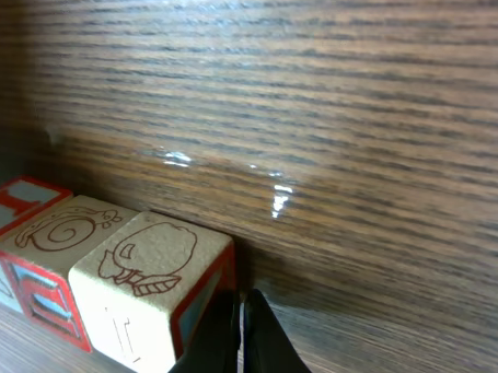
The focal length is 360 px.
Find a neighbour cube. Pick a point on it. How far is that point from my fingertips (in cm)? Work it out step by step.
Where the fingertips would meet: at (239, 305), depth: about 9.5 cm
Neighbour cube: at (146, 280), depth: about 8.1 cm
Ahead = object depth - fingertip depth = 8.1 - 9.5 = -1.4 cm
Right of the fingertips: about -2.1 cm
Down from the fingertips: about -1.1 cm
Total distance = sqrt(ahead^2 + right^2 + down^2) = sqrt((-1.4)^2 + (-2.1)^2 + (-1.1)^2) = 2.8 cm
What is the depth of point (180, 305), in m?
0.08
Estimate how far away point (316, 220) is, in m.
0.08
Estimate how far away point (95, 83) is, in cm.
9.4
